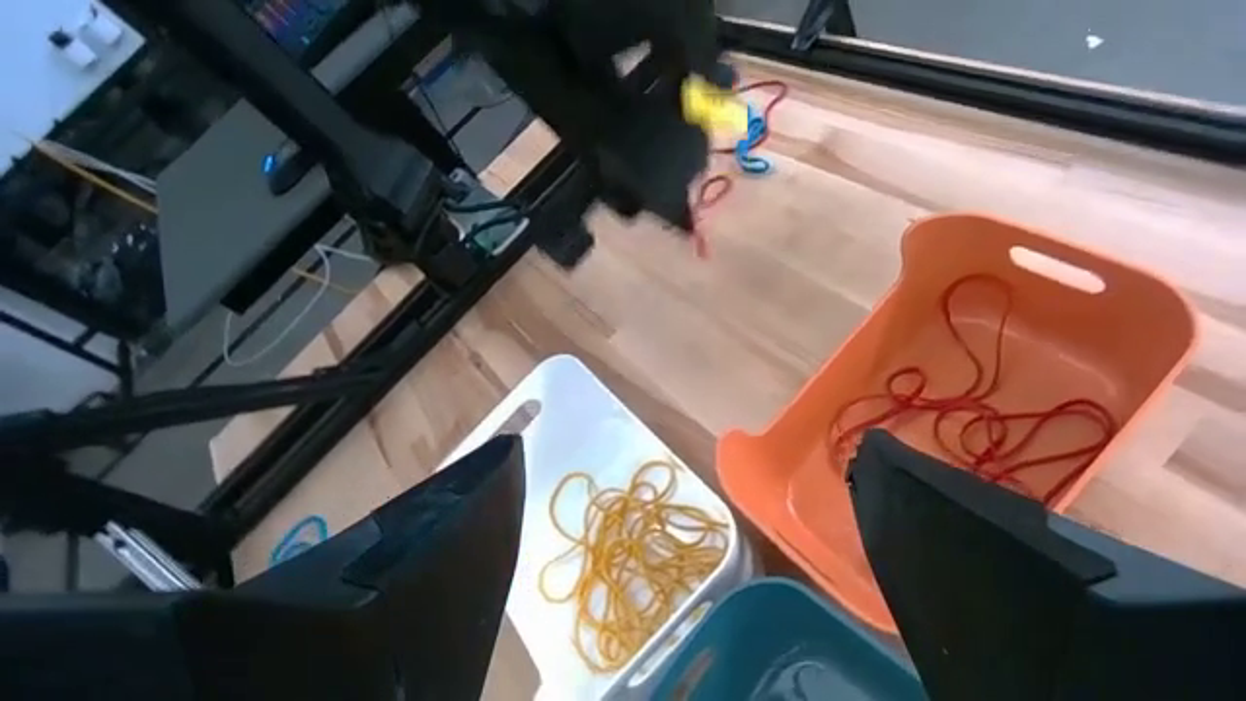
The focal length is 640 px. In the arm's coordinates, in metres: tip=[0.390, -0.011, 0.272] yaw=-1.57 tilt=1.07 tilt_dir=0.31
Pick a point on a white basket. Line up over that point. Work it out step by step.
White basket: pixel (555, 390)
Going straight down, the gripper lands at: (936, 684)
Gap right in the picture ≈ -0.194 m
Gap up in the picture ≈ 0.189 m
Picture right, in the arm's axes = (cos(yaw), sin(yaw)) = (cos(-1.57), sin(-1.57)) = (0.001, -1.000)
Picture up, in the arm's axes = (-sin(yaw), cos(yaw)) = (1.000, 0.001)
Move = gap right × picture right + gap up × picture up = -0.194 × (0.001, -1.000) + 0.189 × (1.000, 0.001) = (0.189, 0.194) m
Target = tip + move = (0.390, -0.011) + (0.189, 0.194) = (0.579, 0.183) m
Distance to move = √(0.189² + 0.194²) = 0.271 m
Lined up before moving (within 0.02 m)? 0.271 ≥ 0.02, so no
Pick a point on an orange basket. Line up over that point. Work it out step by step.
Orange basket: pixel (1149, 320)
Going straight down, the gripper lands at: (936, 684)
Gap right in the picture ≈ 0.137 m
Gap up in the picture ≈ 0.138 m
Picture right, in the arm's axes = (cos(yaw), sin(yaw)) = (cos(-1.57), sin(-1.57)) = (0.001, -1.000)
Picture up, in the arm's axes = (-sin(yaw), cos(yaw)) = (1.000, 0.001)
Move = gap right × picture right + gap up × picture up = 0.137 × (0.001, -1.000) + 0.138 × (1.000, 0.001) = (0.138, -0.137) m
Target = tip + move = (0.390, -0.011) + (0.138, -0.137) = (0.528, -0.148) m
Distance to move = √(0.138² + (-0.137)²) = 0.194 m
Lined up before moving (within 0.02 m)? 0.194 ≥ 0.02, so no
